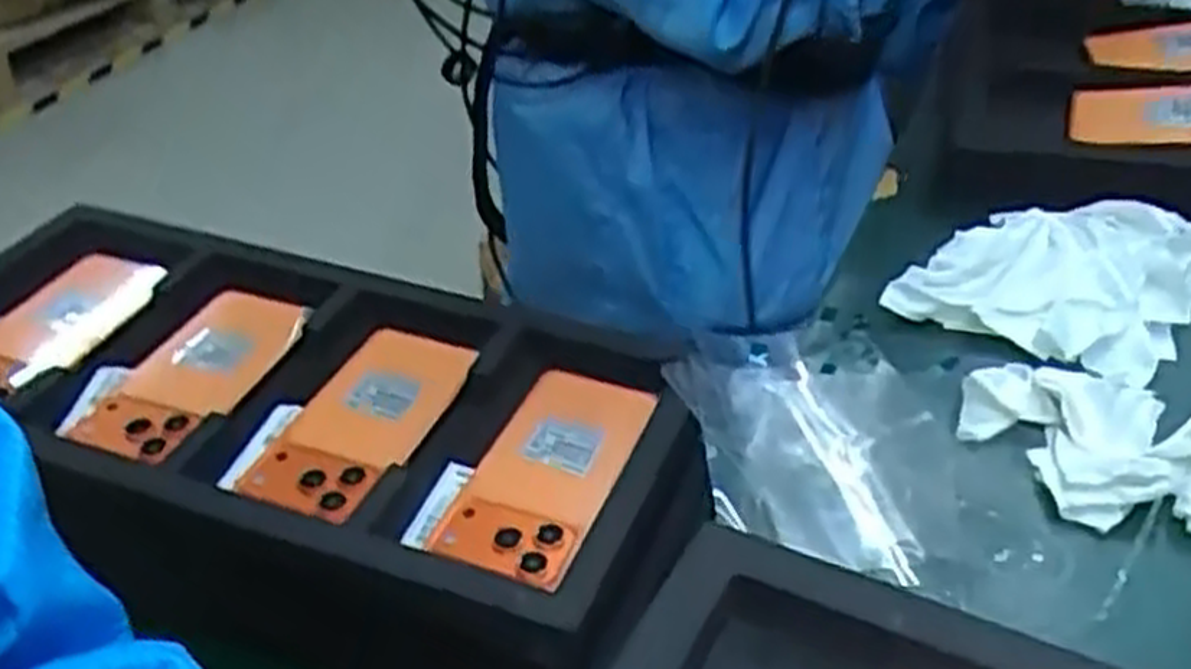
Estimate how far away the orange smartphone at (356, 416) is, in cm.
63.1
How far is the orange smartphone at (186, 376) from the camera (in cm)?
65.5
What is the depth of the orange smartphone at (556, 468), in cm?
60.0
